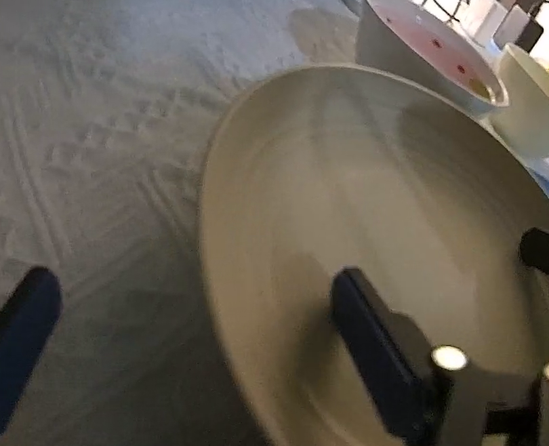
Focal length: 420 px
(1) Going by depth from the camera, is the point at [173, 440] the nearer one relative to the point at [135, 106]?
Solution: Yes
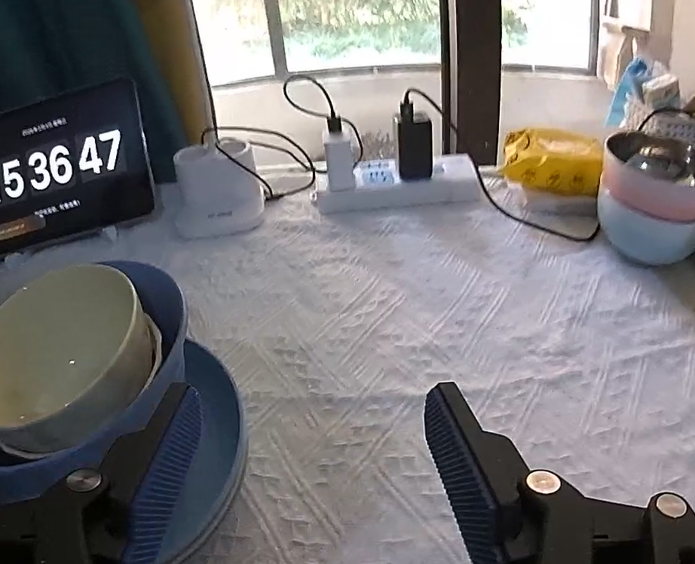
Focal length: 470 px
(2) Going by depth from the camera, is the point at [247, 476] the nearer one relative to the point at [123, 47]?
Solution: Yes
